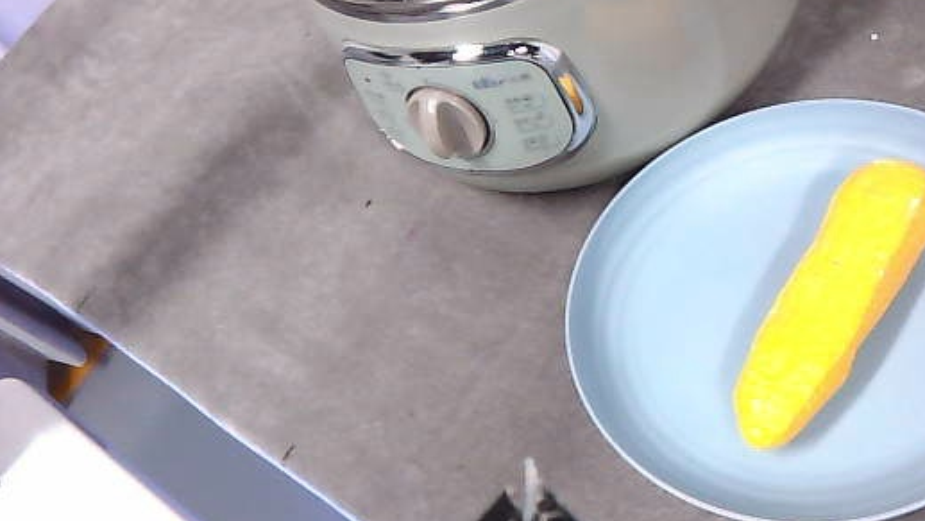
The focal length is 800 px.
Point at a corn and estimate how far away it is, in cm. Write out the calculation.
Position in the image: (840, 301)
Endpoints: (754, 446), (912, 161)
Span in the image = √((912 - 754)² + (446 - 161)²) = 326 px
Real span ≈ 13.2 cm
Depth = focal length · real span / span in the image = 800 · 13.2 / 326 = 32.4 cm
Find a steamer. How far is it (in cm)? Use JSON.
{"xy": [657, 34], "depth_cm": 33.9}
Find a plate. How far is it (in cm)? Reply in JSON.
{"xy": [657, 323], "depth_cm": 37.4}
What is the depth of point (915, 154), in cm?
35.7
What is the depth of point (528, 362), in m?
0.395
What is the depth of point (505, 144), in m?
0.368
